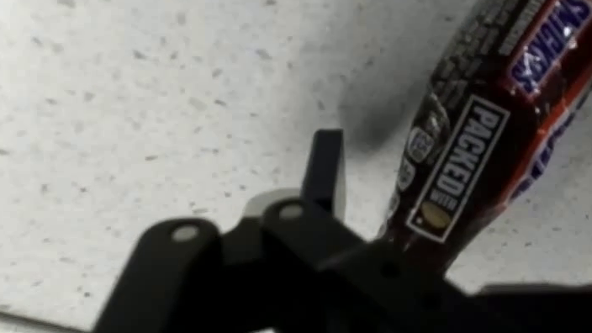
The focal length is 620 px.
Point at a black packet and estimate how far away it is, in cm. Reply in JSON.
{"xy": [506, 86], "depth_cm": 13.2}
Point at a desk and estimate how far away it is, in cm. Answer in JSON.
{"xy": [52, 39], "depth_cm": 13.8}
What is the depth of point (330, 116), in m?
0.156
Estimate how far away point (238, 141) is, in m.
0.157
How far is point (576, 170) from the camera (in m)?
0.175
